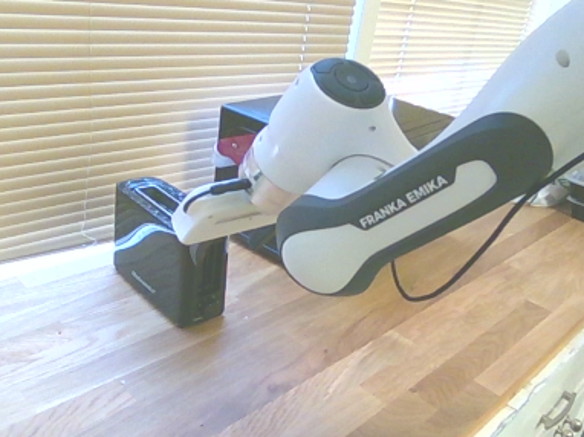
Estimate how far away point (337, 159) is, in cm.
58.0
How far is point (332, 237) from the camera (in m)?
0.50
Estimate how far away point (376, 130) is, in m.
0.55
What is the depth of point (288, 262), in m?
0.54
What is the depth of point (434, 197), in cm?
44.2
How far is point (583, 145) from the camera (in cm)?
40.6
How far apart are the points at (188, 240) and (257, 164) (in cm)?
12.3
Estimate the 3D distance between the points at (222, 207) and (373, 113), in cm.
19.2
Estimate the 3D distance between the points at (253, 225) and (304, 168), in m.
0.15
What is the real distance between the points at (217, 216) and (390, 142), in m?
0.20
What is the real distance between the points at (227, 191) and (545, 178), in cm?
32.7
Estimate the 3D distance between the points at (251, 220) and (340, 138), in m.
0.19
